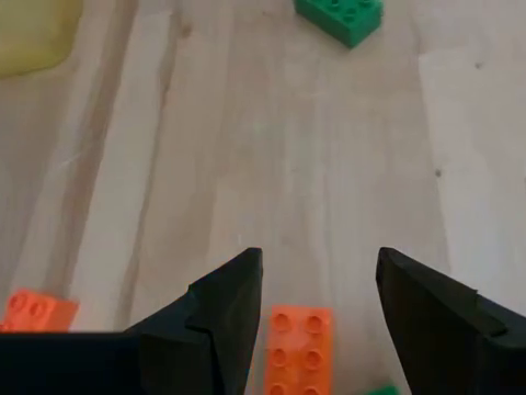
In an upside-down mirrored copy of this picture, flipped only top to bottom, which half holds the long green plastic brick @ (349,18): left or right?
right
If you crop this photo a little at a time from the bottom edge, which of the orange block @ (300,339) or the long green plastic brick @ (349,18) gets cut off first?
the orange block
